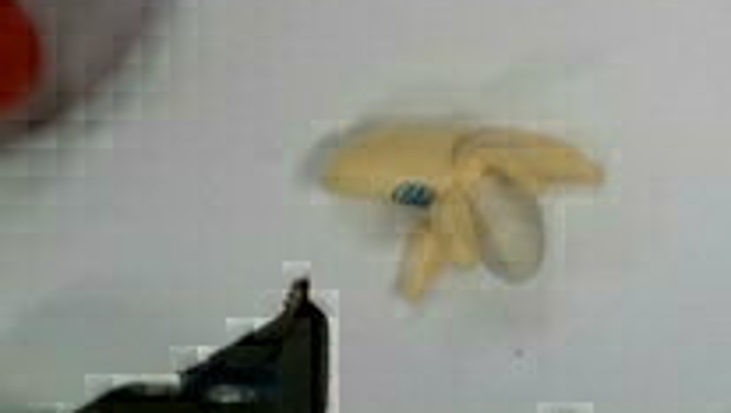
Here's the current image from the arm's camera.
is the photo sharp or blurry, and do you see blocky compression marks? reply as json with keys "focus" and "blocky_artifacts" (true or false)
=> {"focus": "blurry", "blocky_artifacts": true}
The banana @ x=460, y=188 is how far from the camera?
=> 49.4 centimeters.
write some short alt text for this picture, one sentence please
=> a partly peeled toy-looking banana lies on a pale surface, with a dark gripper tip poking in from below.
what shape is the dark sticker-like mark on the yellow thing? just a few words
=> a small oval
